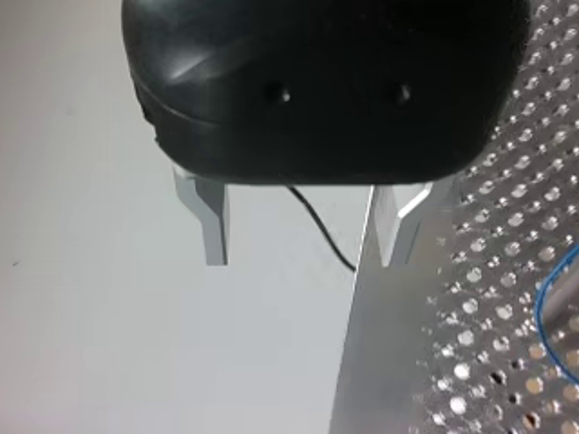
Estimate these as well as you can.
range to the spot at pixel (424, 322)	0.350m
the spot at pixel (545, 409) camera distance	0.319m
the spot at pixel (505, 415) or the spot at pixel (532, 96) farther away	The spot at pixel (532, 96)
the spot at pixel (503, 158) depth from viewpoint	0.375m
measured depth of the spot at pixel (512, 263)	0.350m
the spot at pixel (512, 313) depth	0.340m
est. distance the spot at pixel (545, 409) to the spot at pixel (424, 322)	0.081m
